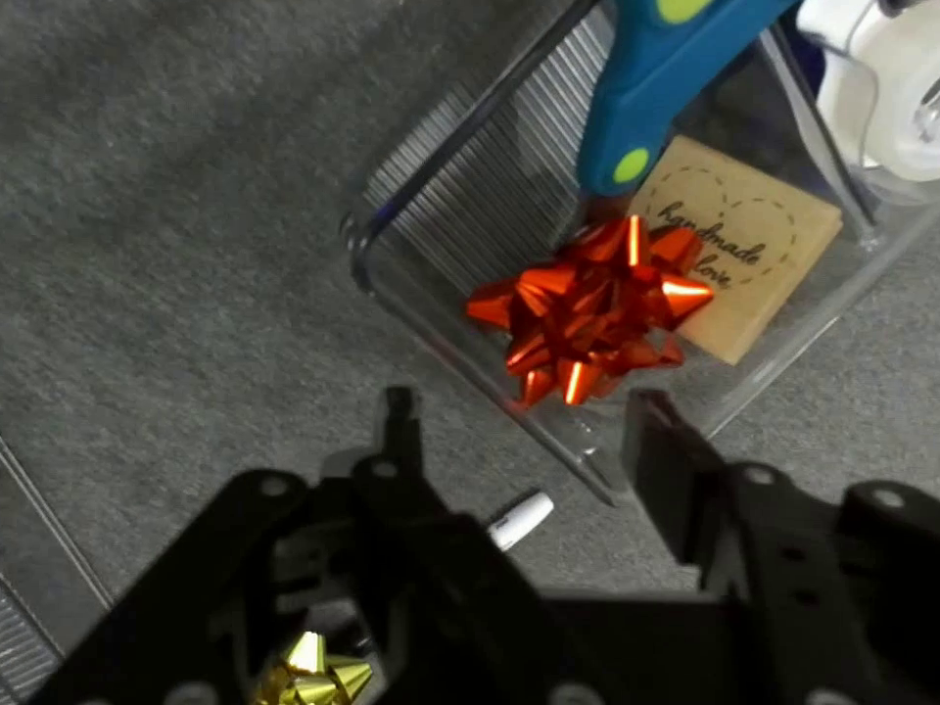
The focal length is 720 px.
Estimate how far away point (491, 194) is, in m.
0.21
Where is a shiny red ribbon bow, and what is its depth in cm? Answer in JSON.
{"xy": [583, 305], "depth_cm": 19.1}
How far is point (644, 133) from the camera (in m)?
0.17
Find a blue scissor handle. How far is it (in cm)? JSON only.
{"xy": [682, 37], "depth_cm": 14.7}
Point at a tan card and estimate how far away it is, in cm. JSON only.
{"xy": [766, 226], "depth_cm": 20.4}
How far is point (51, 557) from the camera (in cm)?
23.3
